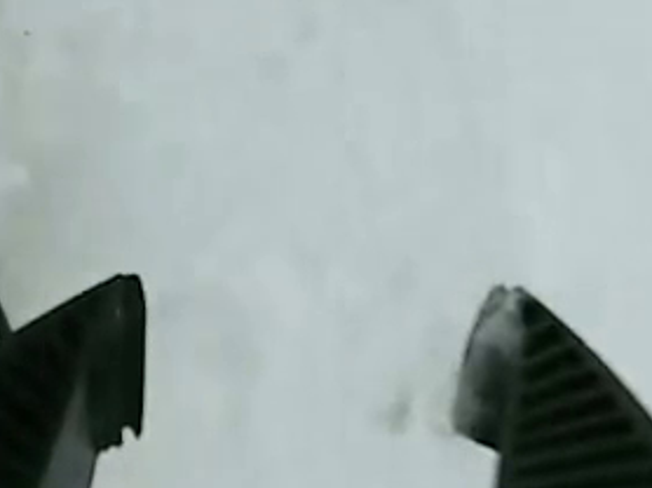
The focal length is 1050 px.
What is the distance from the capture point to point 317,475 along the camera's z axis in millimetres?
226

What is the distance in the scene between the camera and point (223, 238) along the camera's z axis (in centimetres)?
22.6

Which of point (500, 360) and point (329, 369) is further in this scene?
point (329, 369)

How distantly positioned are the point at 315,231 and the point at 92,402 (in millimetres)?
111

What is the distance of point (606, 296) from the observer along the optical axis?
0.758ft

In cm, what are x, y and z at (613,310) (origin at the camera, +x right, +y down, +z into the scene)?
(6.0, 1.4, 23.1)

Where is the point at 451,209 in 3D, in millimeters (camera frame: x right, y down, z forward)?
(27, -7, 229)

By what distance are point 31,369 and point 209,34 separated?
12.8 cm

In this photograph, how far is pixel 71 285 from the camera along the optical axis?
0.224 metres

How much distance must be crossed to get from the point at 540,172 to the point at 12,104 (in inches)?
4.52

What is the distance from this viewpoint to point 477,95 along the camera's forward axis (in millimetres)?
231

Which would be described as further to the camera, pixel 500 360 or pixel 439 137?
pixel 439 137

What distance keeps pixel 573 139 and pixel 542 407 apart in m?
0.131

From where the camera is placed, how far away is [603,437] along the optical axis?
10.6cm

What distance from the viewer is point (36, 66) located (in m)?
0.225

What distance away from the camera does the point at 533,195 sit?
0.231 metres

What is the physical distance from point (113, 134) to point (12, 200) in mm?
30

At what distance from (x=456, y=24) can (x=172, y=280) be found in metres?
0.083

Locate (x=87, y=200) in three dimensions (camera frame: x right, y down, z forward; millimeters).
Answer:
(-51, -9, 225)

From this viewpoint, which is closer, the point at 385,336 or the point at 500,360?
the point at 500,360

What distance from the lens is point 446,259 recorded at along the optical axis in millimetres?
229
